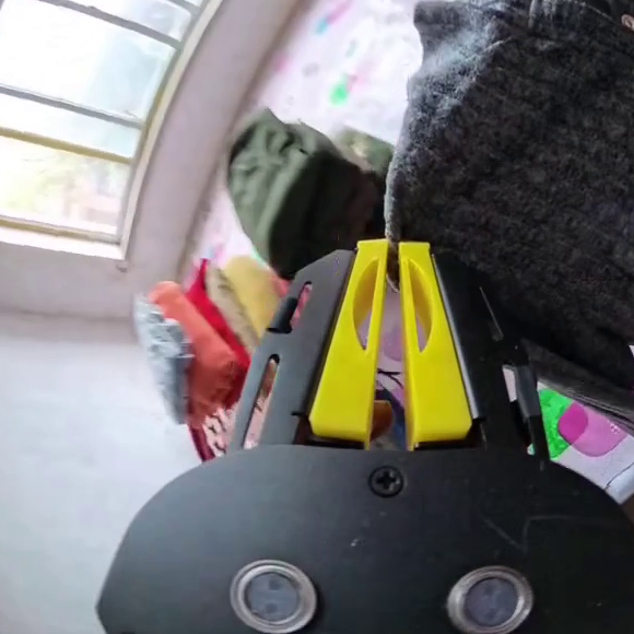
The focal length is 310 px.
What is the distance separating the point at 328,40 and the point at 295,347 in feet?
4.923

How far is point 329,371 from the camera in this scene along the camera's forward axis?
0.079m

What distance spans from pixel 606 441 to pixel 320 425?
2.261ft

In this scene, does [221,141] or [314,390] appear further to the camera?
[221,141]

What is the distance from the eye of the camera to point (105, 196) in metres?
1.853

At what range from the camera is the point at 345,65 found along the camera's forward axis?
0.905 metres

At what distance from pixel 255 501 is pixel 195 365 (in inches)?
31.17

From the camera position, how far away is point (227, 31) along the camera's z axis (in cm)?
118.1

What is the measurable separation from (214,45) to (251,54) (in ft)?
0.755

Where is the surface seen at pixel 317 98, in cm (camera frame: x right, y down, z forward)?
(-3.3, -85.4, 102.9)

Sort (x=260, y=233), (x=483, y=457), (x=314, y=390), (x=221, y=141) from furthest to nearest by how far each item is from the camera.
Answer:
(x=221, y=141) > (x=260, y=233) > (x=314, y=390) > (x=483, y=457)

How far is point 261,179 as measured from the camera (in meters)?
0.551

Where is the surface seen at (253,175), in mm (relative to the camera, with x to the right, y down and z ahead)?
(-137, -273, 570)

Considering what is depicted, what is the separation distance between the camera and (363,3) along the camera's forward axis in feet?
2.736

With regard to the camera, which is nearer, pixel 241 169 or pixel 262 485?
pixel 262 485

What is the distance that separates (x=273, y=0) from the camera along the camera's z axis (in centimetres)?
112.4

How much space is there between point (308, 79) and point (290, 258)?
1.000 meters

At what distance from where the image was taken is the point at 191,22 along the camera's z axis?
1.227 m

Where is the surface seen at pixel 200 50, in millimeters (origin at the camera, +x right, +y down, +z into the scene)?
(-719, -1348, 1208)

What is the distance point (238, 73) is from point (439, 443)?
1989 millimetres

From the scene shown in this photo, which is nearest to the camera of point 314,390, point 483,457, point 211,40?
point 483,457

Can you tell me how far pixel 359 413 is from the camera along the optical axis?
0.231ft

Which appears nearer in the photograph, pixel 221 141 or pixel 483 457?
pixel 483 457
